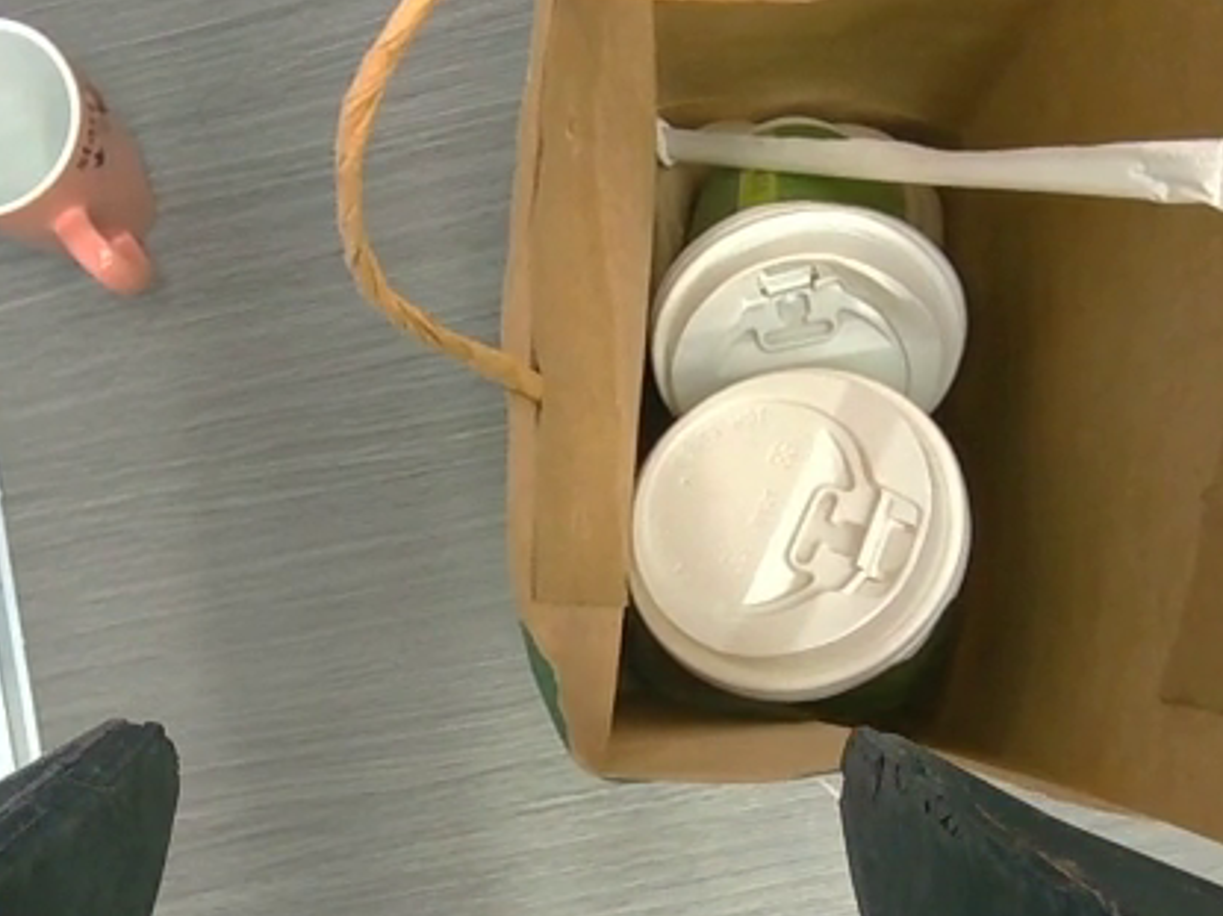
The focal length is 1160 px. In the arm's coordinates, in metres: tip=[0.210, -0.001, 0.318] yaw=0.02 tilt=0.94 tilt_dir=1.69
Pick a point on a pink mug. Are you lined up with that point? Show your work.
Pink mug: pixel (7, 136)
Spot straight below the gripper: (539, 725)
Error right in the picture ≈ -0.219 m
Error up in the picture ≈ 0.204 m
Picture right, in the arm's axes = (cos(yaw), sin(yaw)) = (cos(0.02), sin(0.02)) = (1.000, 0.020)
Picture up, in the arm's axes = (-sin(yaw), cos(yaw)) = (-0.020, 1.000)
Move = error right × picture right + error up × picture up = -0.219 × (1.000, 0.020) + 0.204 × (-0.020, 1.000) = (-0.223, 0.200) m
New position = tip + move = (0.210, -0.001) + (-0.223, 0.200) = (-0.013, 0.199) m
Length of the move = √((-0.223)² + 0.200²) = 0.300 m
Lined up (within 0.02 m)? 0.300 ≥ 0.02, so no
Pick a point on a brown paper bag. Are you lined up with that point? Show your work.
Brown paper bag: pixel (1171, 404)
Spot straight below the gripper: (539, 725)
Error right in the picture ≈ 0.128 m
Error up in the picture ≈ 0.066 m
Picture right, in the arm's axes = (cos(yaw), sin(yaw)) = (cos(0.02), sin(0.02)) = (1.000, 0.020)
Picture up, in the arm's axes = (-sin(yaw), cos(yaw)) = (-0.020, 1.000)
Move = error right × picture right + error up × picture up = 0.128 × (1.000, 0.020) + 0.066 × (-0.020, 1.000) = (0.127, 0.069) m
New position = tip + move = (0.210, -0.001) + (0.127, 0.069) = (0.337, 0.068) m
Length of the move = √(0.127² + 0.069²) = 0.145 m
Lined up (within 0.02 m)? 0.145 ≥ 0.02, so no
